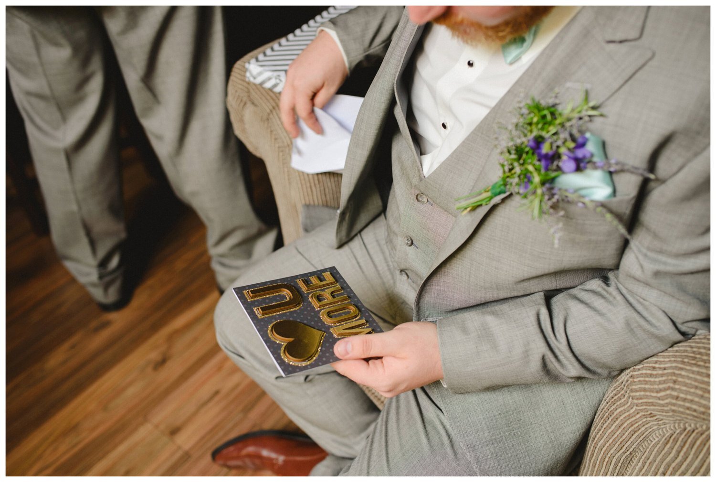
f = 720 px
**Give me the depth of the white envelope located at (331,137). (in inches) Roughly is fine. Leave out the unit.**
48

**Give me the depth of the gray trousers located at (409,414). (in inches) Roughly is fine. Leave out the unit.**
40

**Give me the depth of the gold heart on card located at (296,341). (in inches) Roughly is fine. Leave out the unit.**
38

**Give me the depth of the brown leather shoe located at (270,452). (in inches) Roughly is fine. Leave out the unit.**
54

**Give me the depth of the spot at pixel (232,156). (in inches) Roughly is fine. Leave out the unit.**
62

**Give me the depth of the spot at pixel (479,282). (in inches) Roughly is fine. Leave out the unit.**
39

